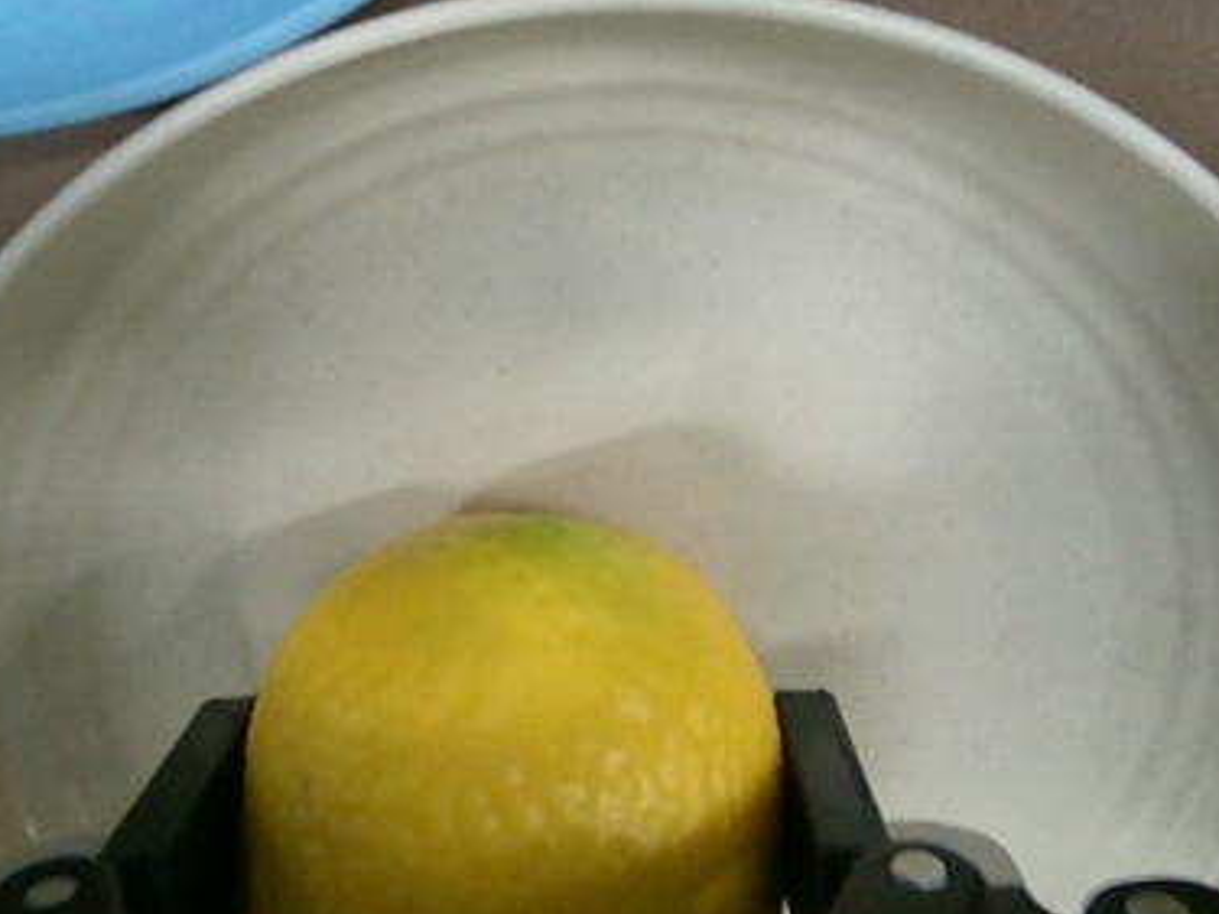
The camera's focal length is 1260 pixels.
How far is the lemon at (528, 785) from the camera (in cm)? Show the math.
Real size ≈ 5.7 cm
Edge pixels: (248, 785), (778, 785)
Size in pixels = 778 - 248 = 530 px
Distance = focal length × real size / size in pixels = 1260 × 5.7 / 530 = 13.6 cm
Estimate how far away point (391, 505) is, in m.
0.174
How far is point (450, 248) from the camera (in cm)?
16.2
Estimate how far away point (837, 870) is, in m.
0.118
